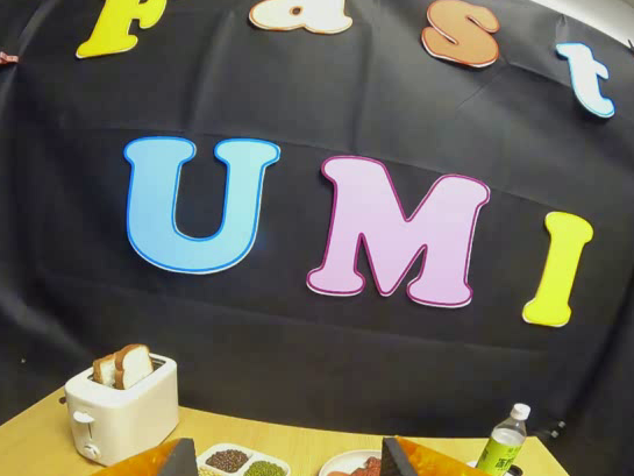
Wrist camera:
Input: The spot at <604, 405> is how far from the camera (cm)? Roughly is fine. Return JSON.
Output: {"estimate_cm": 74}
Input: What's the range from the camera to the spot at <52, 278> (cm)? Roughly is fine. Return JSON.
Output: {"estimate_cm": 75}
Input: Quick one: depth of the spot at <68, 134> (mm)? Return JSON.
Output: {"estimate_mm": 729}
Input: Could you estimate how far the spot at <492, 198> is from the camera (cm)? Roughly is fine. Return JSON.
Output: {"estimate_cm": 76}
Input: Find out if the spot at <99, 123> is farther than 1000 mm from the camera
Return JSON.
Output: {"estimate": false}
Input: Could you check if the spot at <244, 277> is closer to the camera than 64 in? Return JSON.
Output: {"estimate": true}
